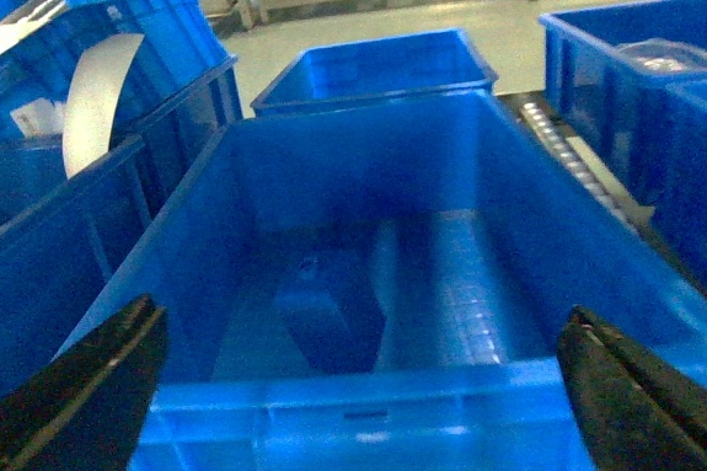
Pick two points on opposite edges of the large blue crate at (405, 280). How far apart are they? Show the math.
True size ≈ 32.5 cm
Edge pixels: (109, 282), (682, 279)
Size in the image = √((682 − 109)² + (282 − 279)²) = 573 px
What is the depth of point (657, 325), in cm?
24.1
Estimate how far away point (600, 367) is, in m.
0.086
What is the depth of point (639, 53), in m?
0.731
